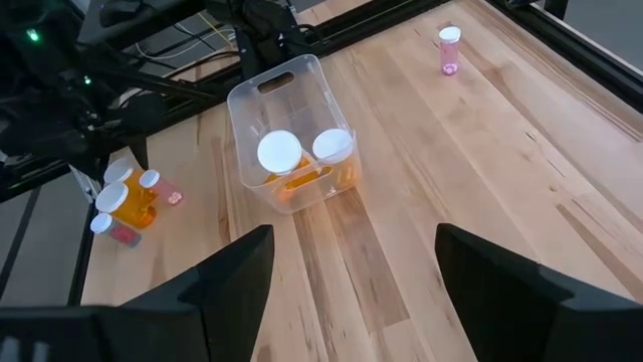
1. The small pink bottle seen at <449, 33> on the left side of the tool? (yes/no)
No.
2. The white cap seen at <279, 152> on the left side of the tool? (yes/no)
Yes.
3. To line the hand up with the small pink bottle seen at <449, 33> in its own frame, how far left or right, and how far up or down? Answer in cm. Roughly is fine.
15 cm right; 9 cm up.
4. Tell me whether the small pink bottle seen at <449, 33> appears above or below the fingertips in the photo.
Above.
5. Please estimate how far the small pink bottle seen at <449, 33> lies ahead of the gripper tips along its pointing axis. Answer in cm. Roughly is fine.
38 cm.
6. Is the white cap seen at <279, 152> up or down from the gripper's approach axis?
Down.
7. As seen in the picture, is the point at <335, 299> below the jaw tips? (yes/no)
Yes.
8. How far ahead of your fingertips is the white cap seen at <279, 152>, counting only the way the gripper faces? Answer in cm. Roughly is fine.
22 cm.
